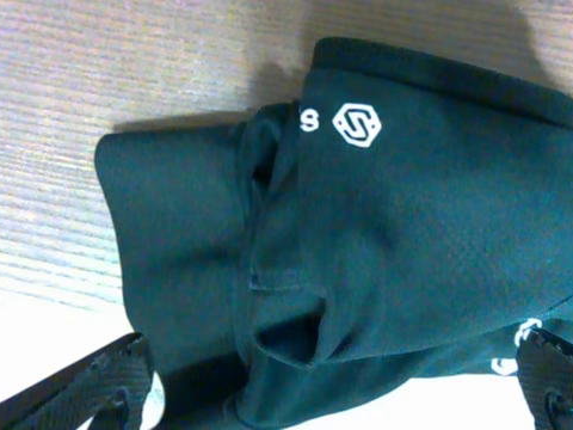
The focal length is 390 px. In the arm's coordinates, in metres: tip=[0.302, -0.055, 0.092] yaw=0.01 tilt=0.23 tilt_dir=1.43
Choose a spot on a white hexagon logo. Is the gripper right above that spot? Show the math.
White hexagon logo: at (355, 120)
Going straight down, the gripper lands at: (328, 276)
Gap right in the image ≈ 0.010 m
Gap up in the image ≈ 0.057 m
Image right, in the arm's axes = (cos(yaw), sin(yaw)) = (cos(0.01), sin(0.01)) = (1.000, 0.010)
Image up, in the arm's axes = (-sin(yaw), cos(yaw)) = (-0.010, 1.000)
Move = gap right × image right + gap up × image up = 0.010 × (1.000, 0.010) + 0.057 × (-0.010, 1.000) = (0.009, 0.057) m
Target = tip + move = (0.302, -0.055) + (0.009, 0.057) = (0.311, 0.002) m
Length of the move = √(0.009² + 0.057²) = 0.058 m
Lined up (within 0.02 m)? 0.058 ≥ 0.02, so no
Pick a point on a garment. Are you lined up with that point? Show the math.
Garment: at (361, 232)
Going straight down, the gripper lands at: (328, 276)
Gap right in the image ≈ 0.012 m
Gap up in the image ≈ 0.017 m
Image right, in the arm's axes = (cos(yaw), sin(yaw)) = (cos(0.01), sin(0.01)) = (1.000, 0.010)
Image up, in the arm's axes = (-sin(yaw), cos(yaw)) = (-0.010, 1.000)
Move = gap right × image right + gap up × image up = 0.012 × (1.000, 0.010) + 0.017 × (-0.010, 1.000) = (0.012, 0.017) m
Target = tip + move = (0.302, -0.055) + (0.012, 0.017) = (0.314, -0.038) m
Length of the move = √(0.012² + 0.017²) = 0.021 m
Lined up (within 0.02 m)? 0.021 ≥ 0.02, so no
